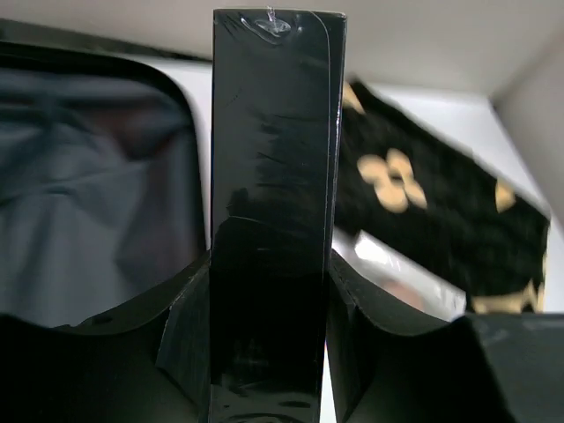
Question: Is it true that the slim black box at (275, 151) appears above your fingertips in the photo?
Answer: Yes.

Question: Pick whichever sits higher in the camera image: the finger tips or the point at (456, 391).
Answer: In the camera image, the finger tips appear higher than the point at (456, 391).

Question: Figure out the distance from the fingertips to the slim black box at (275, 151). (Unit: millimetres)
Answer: Around 57 mm, I'd say.

